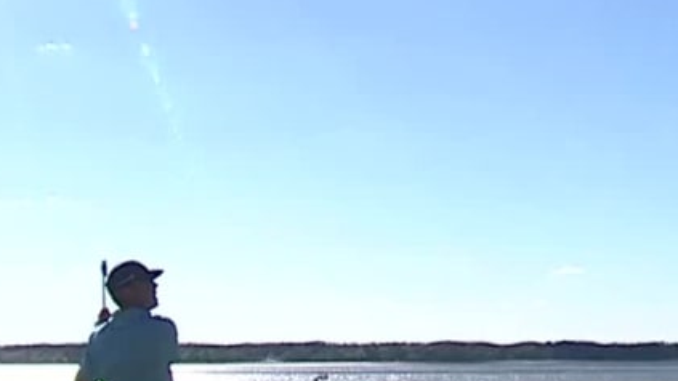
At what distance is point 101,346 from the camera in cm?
692

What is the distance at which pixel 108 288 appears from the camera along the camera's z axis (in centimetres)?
702

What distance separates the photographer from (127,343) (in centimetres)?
686

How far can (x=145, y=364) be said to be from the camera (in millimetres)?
6822

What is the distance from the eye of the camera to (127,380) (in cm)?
680

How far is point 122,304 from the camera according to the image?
6.99 metres

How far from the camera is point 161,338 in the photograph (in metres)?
6.90

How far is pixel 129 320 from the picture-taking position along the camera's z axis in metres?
6.93

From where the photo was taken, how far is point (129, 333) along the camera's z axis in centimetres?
688
